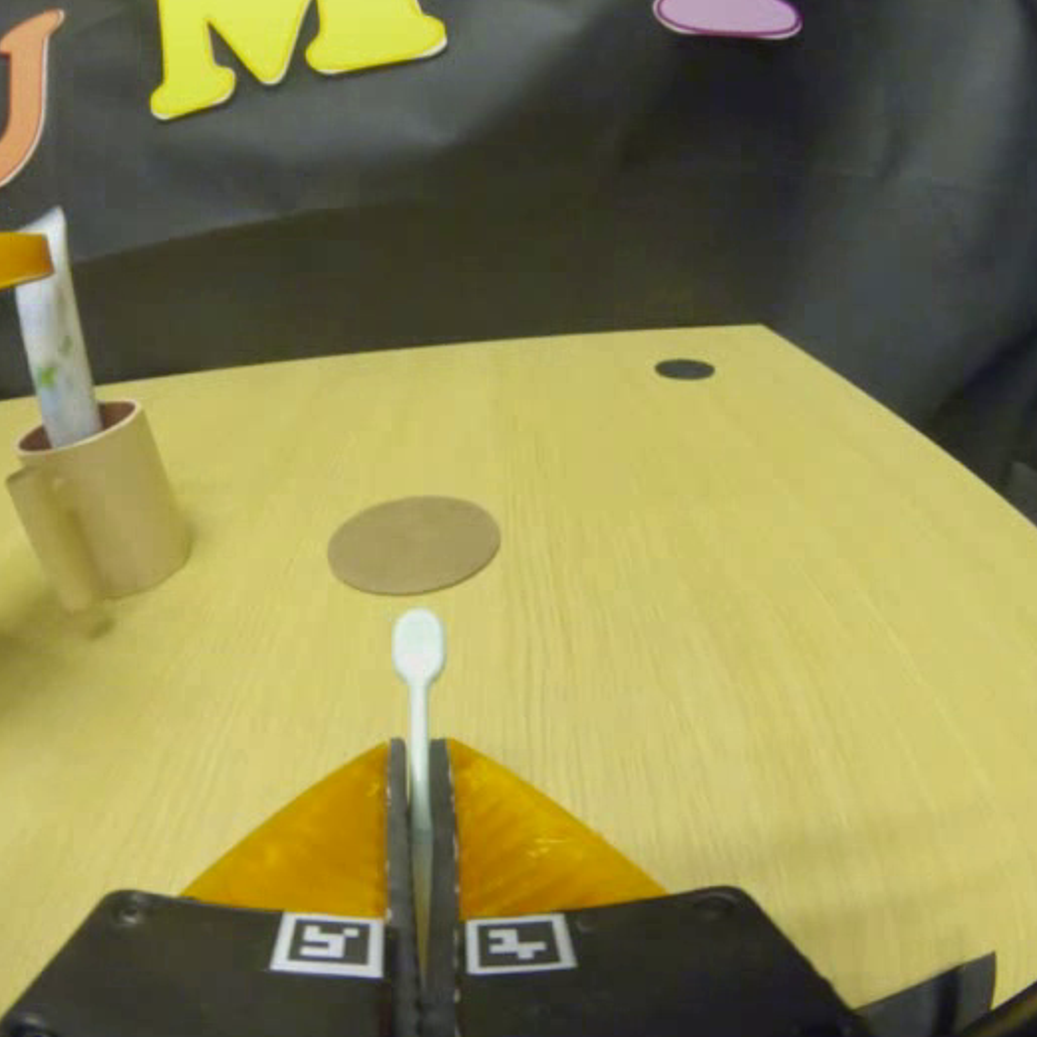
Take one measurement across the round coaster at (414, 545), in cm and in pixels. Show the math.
Actual size: about 8.4 cm
Edges: (327, 558), (500, 533)
Size in pixels = sqrt((500 - 327)^2 + (558 - 533)^2) = 175 px
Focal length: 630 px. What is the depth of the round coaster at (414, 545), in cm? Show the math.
Depth = focal length * actual size / size in pixels = 630 * 8.4 / 175 = 30.2 cm
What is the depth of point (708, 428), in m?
0.386
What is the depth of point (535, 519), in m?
0.311
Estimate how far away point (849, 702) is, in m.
0.166
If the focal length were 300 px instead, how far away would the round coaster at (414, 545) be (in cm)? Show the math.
Depth = focal length * actual size / size in pixels = 300 * 8.4 / 175 = 14.4 cm
